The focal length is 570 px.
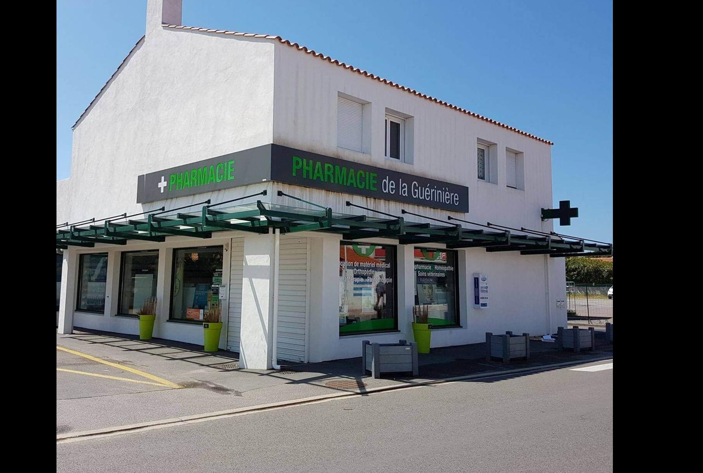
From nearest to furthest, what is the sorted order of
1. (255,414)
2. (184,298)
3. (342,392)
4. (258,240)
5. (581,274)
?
(255,414) → (342,392) → (258,240) → (184,298) → (581,274)

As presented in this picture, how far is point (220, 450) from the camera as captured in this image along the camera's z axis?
640cm

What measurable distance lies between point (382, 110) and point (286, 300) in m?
5.60

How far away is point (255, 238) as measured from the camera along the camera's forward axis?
12648mm

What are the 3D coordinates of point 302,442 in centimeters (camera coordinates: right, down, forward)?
(-57, 242, 673)

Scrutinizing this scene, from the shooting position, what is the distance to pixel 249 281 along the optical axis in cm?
1247

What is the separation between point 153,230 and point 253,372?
13.8ft

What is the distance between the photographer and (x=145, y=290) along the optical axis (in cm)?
1787

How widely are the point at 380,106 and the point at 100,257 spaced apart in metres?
11.7

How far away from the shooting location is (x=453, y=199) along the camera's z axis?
16906 millimetres

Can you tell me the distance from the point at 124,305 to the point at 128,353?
4.91 metres

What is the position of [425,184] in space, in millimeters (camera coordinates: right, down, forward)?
(2062, -1454, 15923)

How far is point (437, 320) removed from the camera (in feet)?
54.9

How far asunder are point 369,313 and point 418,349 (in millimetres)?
1705

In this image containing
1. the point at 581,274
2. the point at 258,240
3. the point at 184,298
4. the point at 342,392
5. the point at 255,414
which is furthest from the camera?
the point at 581,274

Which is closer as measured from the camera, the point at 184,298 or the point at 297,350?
the point at 297,350

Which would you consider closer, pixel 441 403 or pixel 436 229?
pixel 441 403

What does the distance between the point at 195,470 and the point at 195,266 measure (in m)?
11.0

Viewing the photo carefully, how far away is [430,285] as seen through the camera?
16.5 metres

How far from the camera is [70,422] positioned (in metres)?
7.61

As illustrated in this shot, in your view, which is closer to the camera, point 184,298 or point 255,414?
point 255,414

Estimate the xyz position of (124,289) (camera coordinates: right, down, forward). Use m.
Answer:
(-7.64, 1.78, 18.98)

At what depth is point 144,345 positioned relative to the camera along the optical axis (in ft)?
51.6
